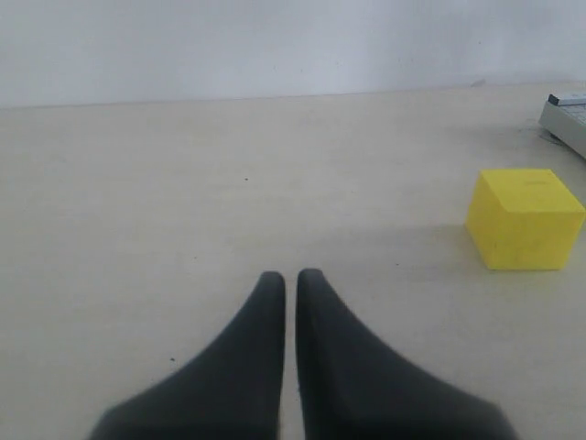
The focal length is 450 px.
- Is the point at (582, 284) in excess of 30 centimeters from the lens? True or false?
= True.
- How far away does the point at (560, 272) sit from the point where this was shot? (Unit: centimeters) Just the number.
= 36.9
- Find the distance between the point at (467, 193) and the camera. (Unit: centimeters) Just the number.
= 46.6
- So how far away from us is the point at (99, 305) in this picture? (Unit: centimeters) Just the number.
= 34.3
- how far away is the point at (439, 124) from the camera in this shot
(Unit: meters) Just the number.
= 0.603
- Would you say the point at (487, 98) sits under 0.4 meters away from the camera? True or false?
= False.
